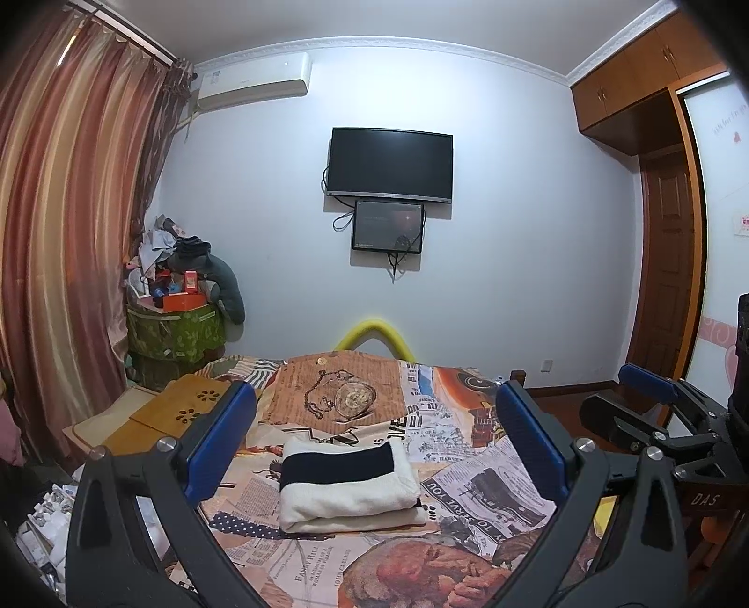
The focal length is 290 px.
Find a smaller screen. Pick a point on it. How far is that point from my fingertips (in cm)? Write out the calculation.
Where the fingertips would meet: pixel (373, 377), depth ≈ 13.1 cm
Smaller screen: pixel (387, 226), depth ≈ 159.2 cm
Forward = object depth - fingertip depth = 159.2 - 13.1 = 146.1 cm
Right of the fingertips ≈ 7.8 cm
Down from the fingertips ≈ -46.8 cm
Straight-line distance = sqrt(forward^2 + right^2 + down^2) = sqrt(146.1^2 + 7.8^2 + (-46.8)^2) = 153.6 cm
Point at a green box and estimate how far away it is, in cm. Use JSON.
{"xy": [176, 330], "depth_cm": 129.8}
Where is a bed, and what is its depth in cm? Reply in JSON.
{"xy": [473, 524], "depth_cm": 33.0}
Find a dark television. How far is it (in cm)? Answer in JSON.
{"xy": [390, 164], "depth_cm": 153.5}
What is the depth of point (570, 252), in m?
1.675
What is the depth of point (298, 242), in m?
1.692
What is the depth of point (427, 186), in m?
1.551
